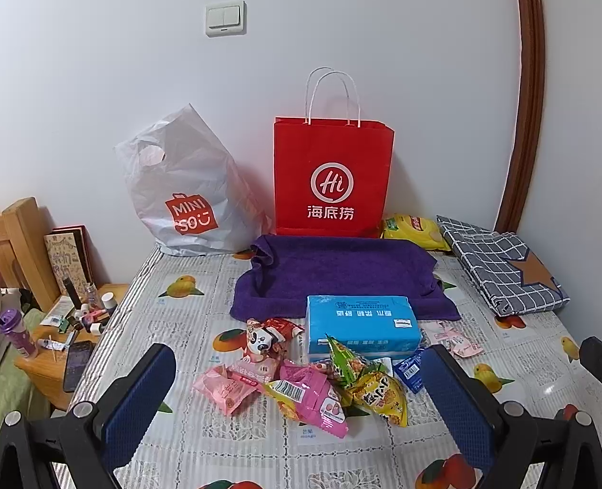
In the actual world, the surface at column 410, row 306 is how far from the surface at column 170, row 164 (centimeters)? 45.2 cm.
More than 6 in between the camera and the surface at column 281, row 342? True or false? True.
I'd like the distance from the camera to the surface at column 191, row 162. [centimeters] 47.6 cm.
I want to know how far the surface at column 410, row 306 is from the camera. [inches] 16.1 in.
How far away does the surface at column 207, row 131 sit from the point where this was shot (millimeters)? 501 mm.
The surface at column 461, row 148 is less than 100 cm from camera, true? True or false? True.
